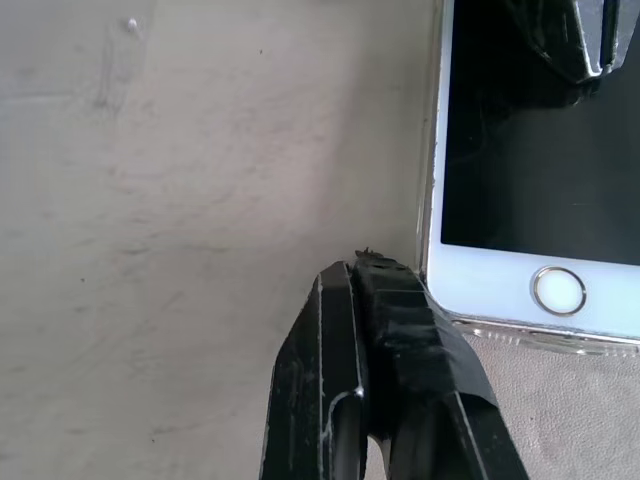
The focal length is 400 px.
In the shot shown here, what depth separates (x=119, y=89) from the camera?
12.8 cm

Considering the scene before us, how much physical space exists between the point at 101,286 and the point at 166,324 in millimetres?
23

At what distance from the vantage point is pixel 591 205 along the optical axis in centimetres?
8.9

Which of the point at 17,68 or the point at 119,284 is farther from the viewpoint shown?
the point at 17,68

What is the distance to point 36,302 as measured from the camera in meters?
0.110

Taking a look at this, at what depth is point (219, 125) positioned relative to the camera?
12.0 cm

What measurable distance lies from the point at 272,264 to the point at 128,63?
0.086 metres

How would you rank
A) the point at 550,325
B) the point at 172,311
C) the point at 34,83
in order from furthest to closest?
the point at 34,83, the point at 172,311, the point at 550,325

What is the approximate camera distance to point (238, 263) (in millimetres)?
107

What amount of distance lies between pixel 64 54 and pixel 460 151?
13.4 centimetres

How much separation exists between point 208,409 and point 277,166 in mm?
67

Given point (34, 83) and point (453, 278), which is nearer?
point (453, 278)

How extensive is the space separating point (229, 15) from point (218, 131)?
43 mm

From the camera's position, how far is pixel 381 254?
4.01 inches

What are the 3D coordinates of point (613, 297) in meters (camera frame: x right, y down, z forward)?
(0.063, 0.012, 0.082)

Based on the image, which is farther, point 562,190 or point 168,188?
point 168,188

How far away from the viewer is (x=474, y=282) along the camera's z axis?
0.281ft

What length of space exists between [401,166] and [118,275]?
8.4 centimetres

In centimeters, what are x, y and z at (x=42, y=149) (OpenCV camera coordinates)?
(-8.7, -2.9, 12.5)

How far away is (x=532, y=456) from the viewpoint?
0.278ft

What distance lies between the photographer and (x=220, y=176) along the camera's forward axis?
4.54 inches

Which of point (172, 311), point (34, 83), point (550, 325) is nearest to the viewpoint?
point (550, 325)

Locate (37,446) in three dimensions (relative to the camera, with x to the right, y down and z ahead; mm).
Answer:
(-70, 52, 98)
